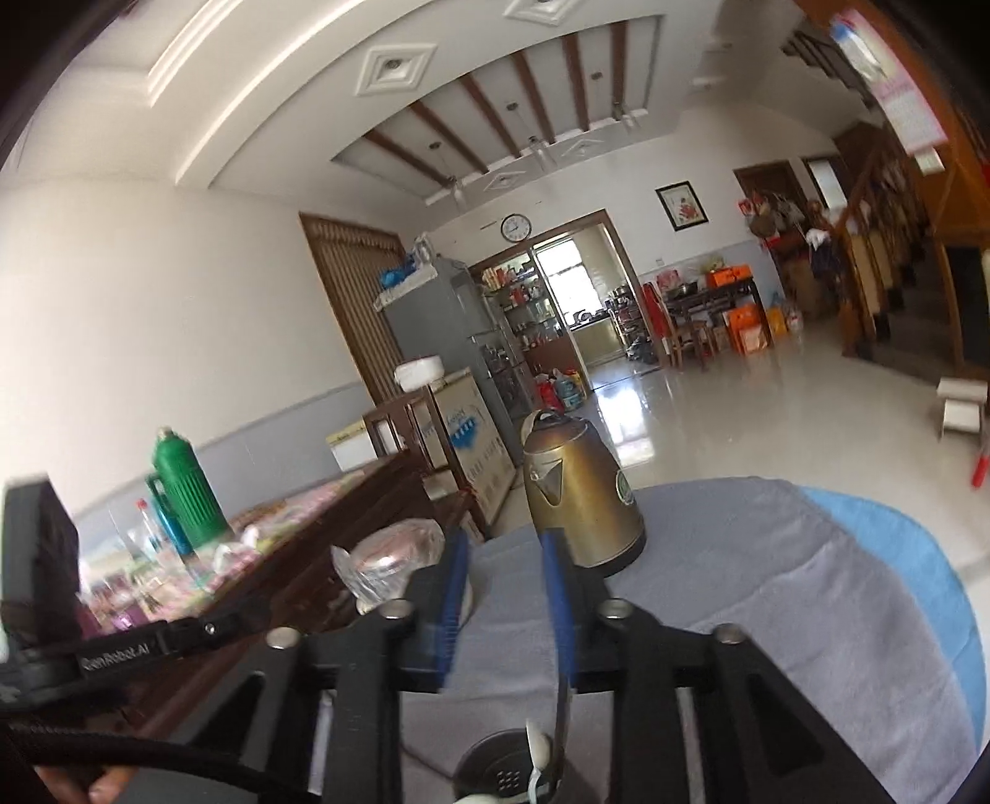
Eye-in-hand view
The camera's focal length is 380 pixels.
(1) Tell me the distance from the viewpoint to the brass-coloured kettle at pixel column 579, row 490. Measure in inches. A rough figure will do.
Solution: 18 inches
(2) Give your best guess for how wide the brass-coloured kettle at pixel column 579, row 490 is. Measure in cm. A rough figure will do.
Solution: 13 centimeters
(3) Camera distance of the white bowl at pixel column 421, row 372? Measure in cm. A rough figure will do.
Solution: 231 centimeters
